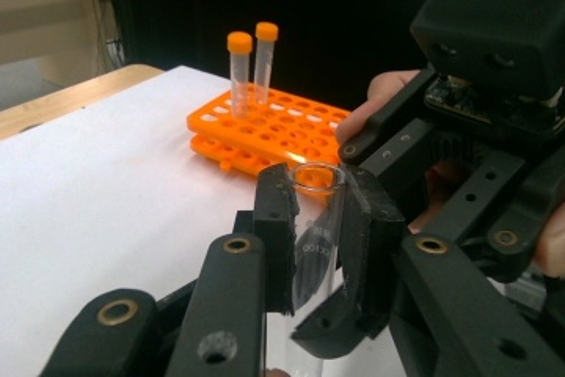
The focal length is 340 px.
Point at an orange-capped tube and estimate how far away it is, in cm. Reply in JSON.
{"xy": [239, 40], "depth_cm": 29.4}
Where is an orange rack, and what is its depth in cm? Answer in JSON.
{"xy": [286, 131], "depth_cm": 34.0}
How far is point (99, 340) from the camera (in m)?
0.054
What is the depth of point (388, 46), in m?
0.935
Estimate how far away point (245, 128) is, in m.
0.340
